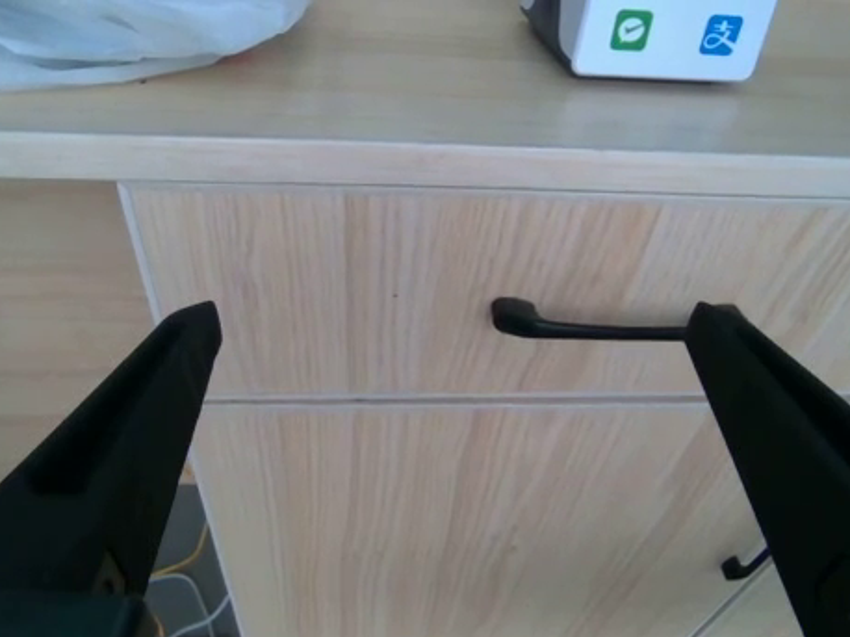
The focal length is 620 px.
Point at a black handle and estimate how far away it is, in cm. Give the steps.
Position in the image: (518, 322)
Opposite edges: (492, 313), (653, 341)
Size in the image = sqrt((653 - 492)^2 + (341 - 313)^2) = 163 px
Physical size: about 8.0 cm
Depth = focal length * physical size / size in the image = 620 * 8.0 / 163 = 30.4 cm
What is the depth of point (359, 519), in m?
0.41
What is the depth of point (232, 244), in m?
0.26
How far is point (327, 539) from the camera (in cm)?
42.9
